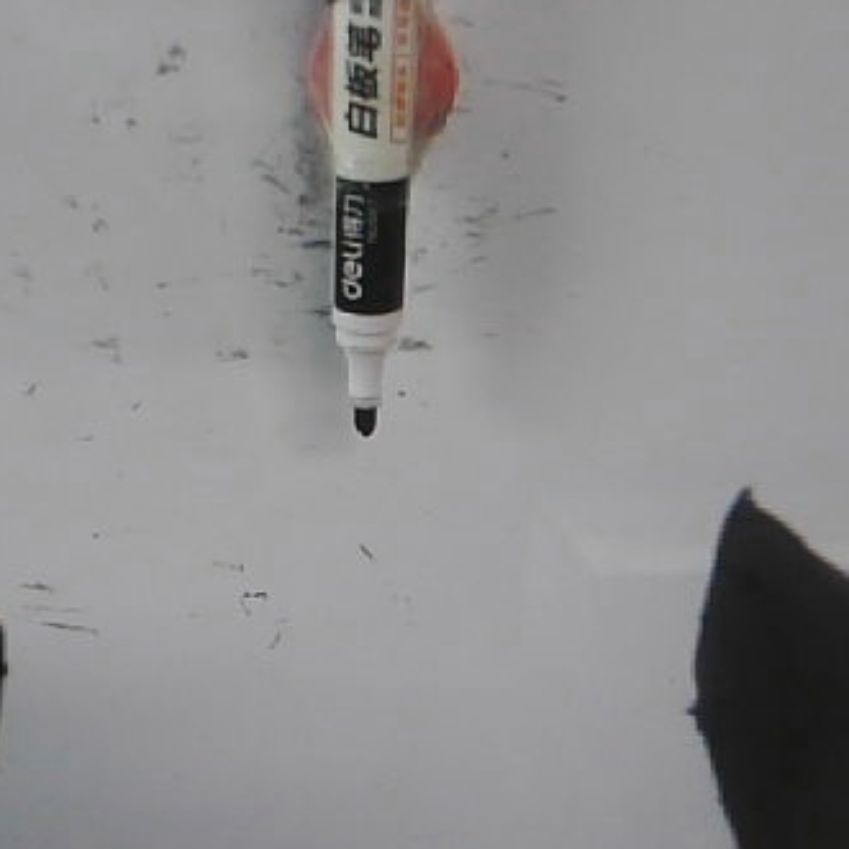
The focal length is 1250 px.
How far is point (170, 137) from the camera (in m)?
0.26
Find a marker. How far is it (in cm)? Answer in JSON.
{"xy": [383, 57], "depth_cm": 23.0}
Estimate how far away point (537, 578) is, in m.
0.31
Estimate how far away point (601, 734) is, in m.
0.33
